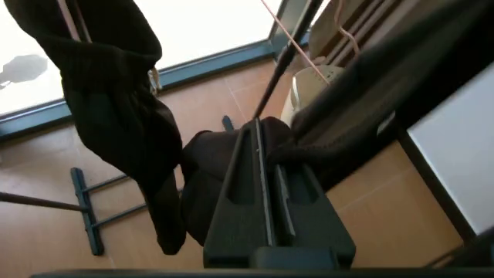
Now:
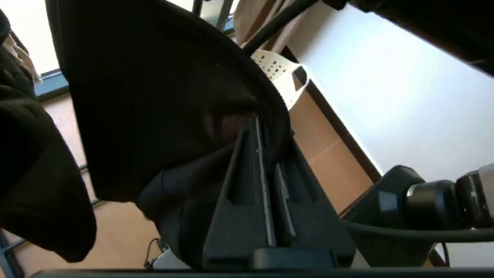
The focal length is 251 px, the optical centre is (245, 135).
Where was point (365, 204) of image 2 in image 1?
[471, 255]
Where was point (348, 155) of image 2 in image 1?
[422, 187]
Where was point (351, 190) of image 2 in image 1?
[422, 226]
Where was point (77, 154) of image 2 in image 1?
hidden
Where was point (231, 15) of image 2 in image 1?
[309, 28]
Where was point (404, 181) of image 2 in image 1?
out of view
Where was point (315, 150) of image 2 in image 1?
[383, 177]
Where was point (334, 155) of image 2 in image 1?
[405, 184]
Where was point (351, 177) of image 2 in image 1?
[423, 211]
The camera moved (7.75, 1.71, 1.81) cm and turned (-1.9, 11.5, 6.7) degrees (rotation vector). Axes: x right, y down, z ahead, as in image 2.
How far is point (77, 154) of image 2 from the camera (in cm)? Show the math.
In image 1: hidden, so can't triangulate
Depth by eye ≈ 110.8 cm
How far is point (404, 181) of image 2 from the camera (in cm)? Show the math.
In image 1: out of view, so can't triangulate
Depth by eye ≈ 46.6 cm
